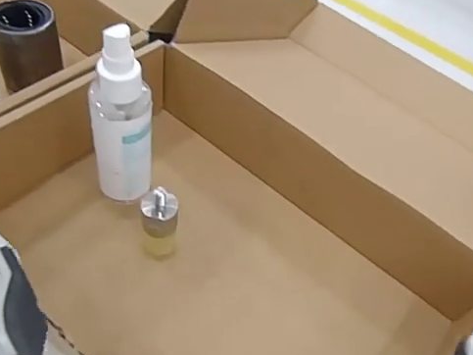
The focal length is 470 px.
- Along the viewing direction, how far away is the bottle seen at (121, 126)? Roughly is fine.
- Roughly 0.31 meters from the viewpoint.
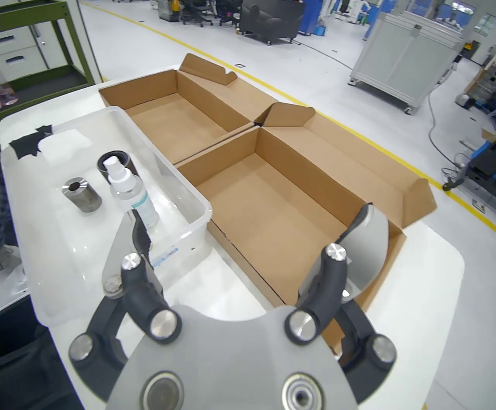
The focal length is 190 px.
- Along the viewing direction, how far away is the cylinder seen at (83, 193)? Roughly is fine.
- Roughly 0.29 meters from the viewpoint.
